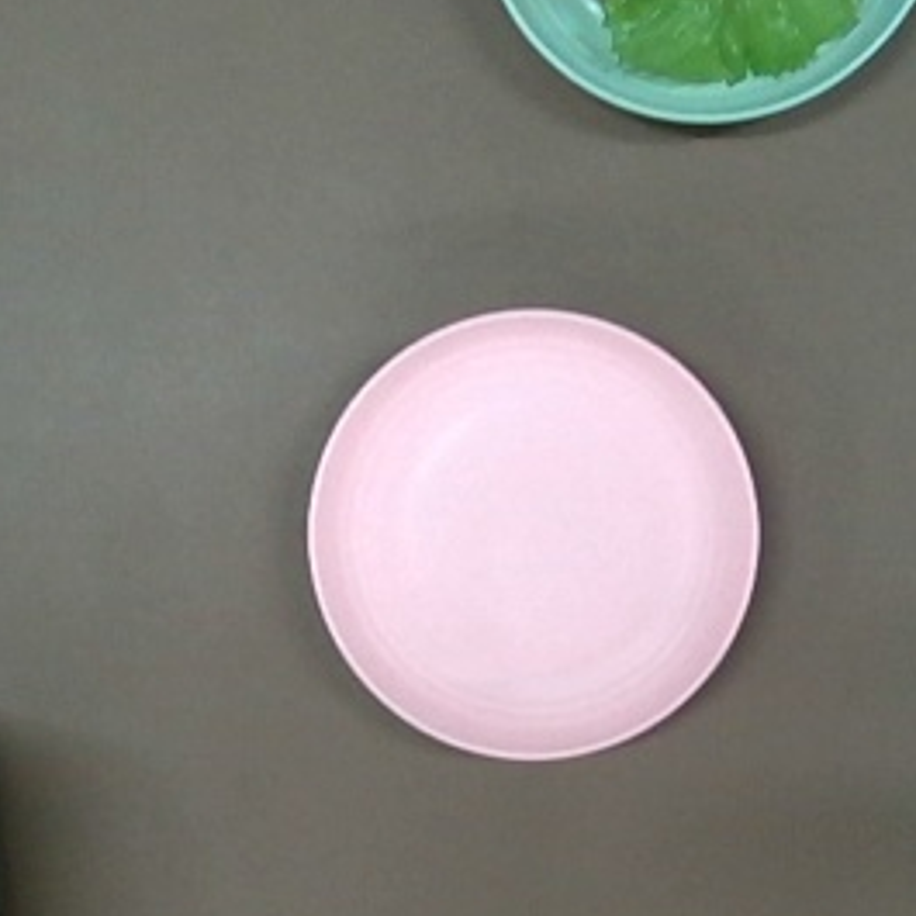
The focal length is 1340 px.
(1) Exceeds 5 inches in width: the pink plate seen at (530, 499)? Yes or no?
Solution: yes
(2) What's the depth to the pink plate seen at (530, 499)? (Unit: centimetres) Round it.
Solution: 61 centimetres
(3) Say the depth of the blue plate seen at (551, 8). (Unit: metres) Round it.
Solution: 0.58 metres
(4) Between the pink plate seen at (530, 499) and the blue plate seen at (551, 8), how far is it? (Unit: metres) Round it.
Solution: 0.21 metres
